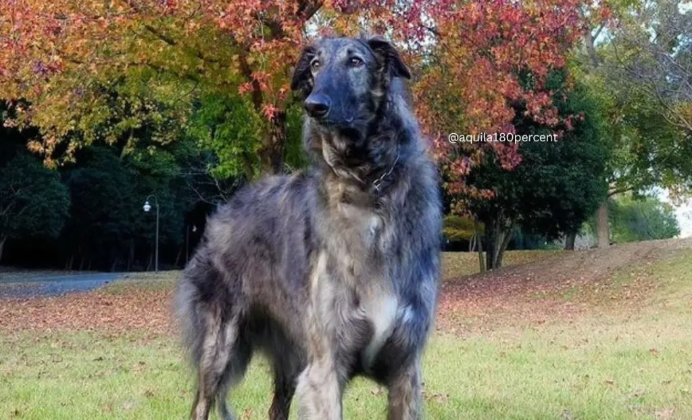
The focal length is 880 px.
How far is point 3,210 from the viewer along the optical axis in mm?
43031

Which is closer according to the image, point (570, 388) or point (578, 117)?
point (570, 388)

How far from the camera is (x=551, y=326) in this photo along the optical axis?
13945 mm

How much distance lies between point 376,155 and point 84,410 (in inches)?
138

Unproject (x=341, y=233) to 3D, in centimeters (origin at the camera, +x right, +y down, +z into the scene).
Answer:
(-2, 11, 424)

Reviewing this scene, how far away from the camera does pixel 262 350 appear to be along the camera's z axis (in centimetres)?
560

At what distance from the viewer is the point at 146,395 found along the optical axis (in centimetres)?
704

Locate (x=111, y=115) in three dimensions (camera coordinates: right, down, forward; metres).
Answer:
(-5.97, -2.41, 22.45)

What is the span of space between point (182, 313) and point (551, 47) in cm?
1352

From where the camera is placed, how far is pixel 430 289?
4344 mm

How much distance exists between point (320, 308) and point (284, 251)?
1.85 ft

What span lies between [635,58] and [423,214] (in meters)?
29.1

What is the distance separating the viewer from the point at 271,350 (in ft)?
18.2

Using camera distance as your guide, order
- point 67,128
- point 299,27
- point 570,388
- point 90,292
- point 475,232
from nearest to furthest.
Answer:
point 570,388 < point 299,27 < point 67,128 < point 90,292 < point 475,232

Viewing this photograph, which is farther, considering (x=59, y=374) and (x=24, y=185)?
(x=24, y=185)

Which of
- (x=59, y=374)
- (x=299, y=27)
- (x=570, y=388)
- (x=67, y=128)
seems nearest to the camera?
(x=570, y=388)

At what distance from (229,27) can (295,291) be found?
1186cm

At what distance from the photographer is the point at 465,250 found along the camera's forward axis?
49.7 m

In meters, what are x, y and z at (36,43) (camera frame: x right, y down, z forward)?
(-5.67, -3.04, 16.11)

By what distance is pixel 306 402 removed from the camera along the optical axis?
13.8 ft

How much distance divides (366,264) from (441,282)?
683mm

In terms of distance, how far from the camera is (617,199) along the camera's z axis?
60.6 meters

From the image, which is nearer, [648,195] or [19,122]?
[19,122]
